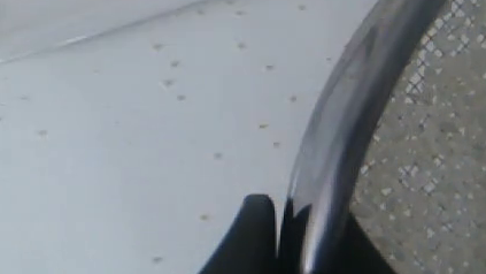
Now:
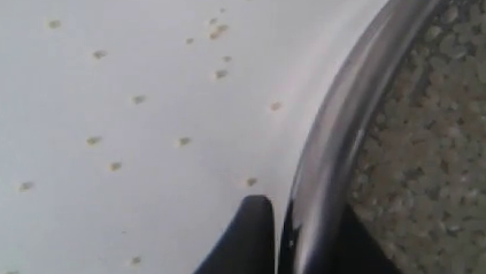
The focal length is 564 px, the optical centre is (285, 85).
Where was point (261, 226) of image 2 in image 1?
on the gripper
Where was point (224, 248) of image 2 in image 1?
on the gripper
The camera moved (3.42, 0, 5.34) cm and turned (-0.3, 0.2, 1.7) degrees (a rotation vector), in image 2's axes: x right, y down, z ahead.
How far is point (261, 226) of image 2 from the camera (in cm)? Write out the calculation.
Same point in image 1: it moves with the camera, so can't triangulate
Depth by eye ≈ 10.0 cm
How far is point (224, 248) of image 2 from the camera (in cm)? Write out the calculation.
Same point in image 1: it moves with the camera, so can't triangulate
Depth by eye ≈ 9.3 cm
